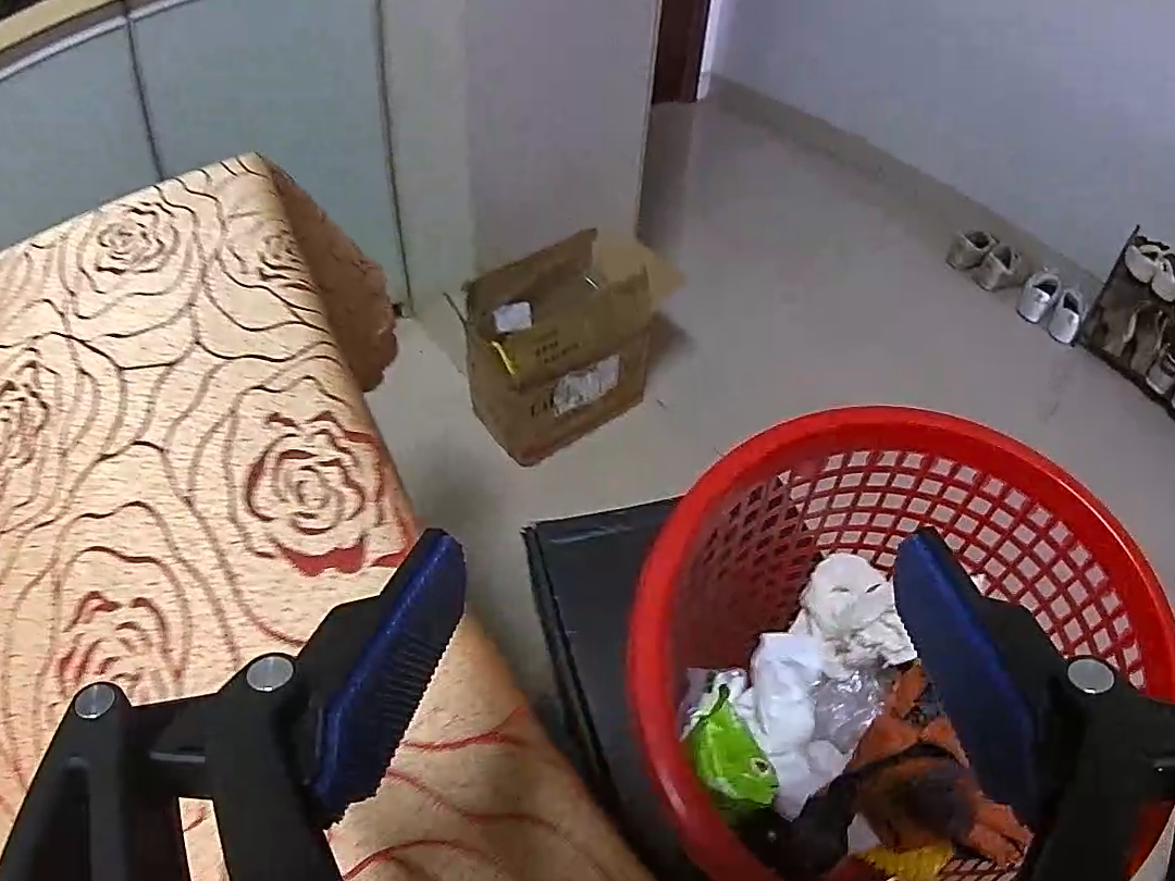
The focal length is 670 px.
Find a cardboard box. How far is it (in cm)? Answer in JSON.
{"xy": [545, 384], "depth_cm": 96.3}
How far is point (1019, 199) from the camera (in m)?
1.664
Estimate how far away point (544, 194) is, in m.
0.963
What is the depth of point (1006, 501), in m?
0.257
